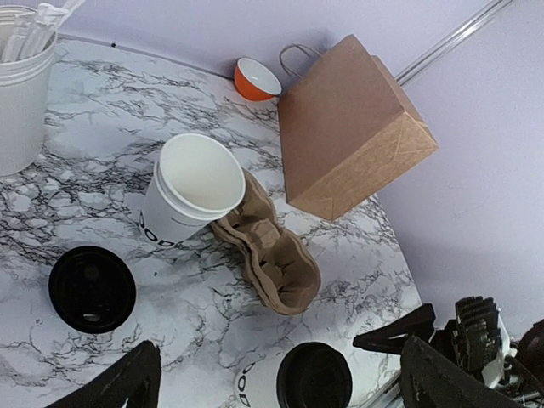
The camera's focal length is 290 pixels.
If the black lid at (91,284) were slid right in the camera's view with the gripper held still, would the two get closer?
A: yes
B: no
Answer:
A
Which side of the lidless white cup at (197,184) is its far side from the gripper, right or left, as the camera sees it?
A: right
B: left
Answer:
B
When the lidless white cup at (197,184) and the black lid at (91,284) are slid together sideways, which edge of the black lid at (91,284) makes contact, right or left?
A: left
B: right
Answer:
B
